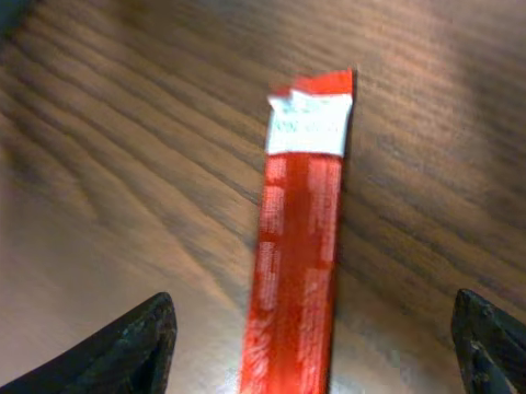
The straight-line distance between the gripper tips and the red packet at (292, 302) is 1.0 in.
